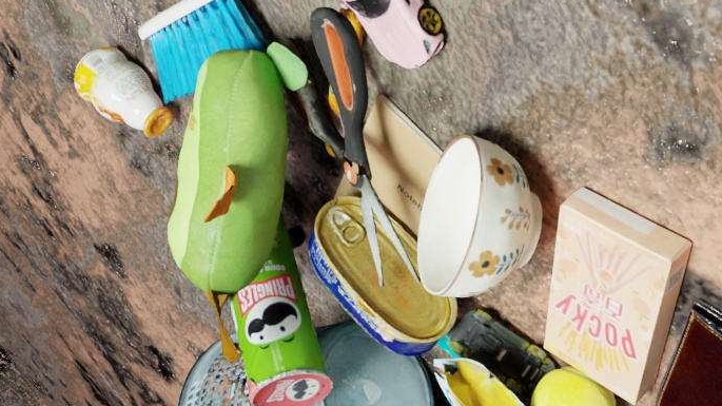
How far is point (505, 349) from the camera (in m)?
0.784
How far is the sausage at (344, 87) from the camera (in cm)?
75.5
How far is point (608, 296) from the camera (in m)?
0.665
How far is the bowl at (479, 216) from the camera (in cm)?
67.8
